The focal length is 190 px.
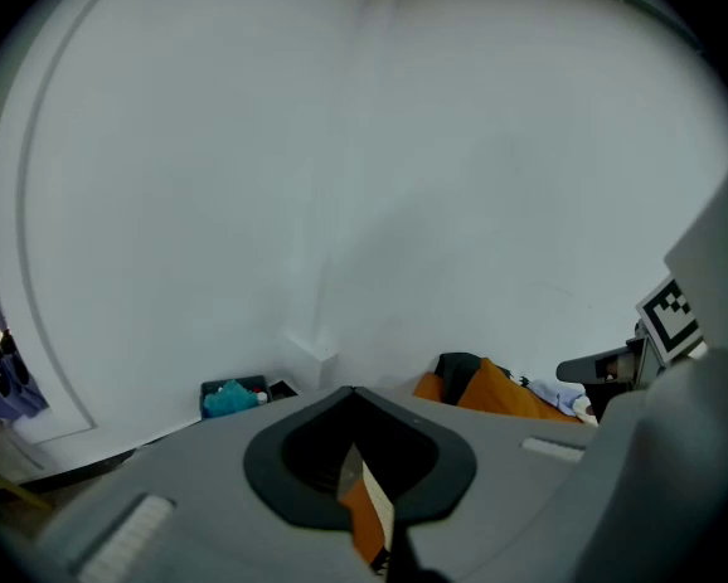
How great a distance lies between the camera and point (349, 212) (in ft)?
2.344

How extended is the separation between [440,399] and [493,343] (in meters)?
0.237

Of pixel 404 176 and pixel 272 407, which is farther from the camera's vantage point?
pixel 404 176

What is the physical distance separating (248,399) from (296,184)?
31.85 inches

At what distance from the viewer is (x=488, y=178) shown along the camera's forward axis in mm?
465

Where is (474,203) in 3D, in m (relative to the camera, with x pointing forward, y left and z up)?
(0.499, -0.329, 0.264)

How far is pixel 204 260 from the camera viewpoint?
0.464 metres

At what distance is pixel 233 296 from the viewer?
0.585 m

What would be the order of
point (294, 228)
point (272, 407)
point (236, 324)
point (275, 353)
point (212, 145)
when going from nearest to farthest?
point (272, 407) < point (212, 145) < point (236, 324) < point (294, 228) < point (275, 353)

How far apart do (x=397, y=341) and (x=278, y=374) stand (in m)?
0.656

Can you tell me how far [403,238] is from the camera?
624 millimetres

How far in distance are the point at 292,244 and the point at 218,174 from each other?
0.378 m

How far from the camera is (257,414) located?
6.7 cm

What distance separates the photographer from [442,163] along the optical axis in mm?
522

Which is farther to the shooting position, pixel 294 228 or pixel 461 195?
pixel 294 228

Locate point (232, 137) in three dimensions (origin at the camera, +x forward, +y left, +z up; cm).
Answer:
(39.1, 37.3, 45.1)

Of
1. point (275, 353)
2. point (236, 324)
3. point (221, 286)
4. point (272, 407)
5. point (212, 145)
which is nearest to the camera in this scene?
point (272, 407)

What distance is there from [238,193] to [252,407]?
0.721 m

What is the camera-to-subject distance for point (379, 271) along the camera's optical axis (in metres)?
0.685

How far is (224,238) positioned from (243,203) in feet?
0.417

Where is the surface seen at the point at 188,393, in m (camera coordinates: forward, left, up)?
(0.488, 0.649, -0.378)

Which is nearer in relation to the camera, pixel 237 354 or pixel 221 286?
pixel 221 286

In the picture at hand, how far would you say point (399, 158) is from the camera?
58.5cm
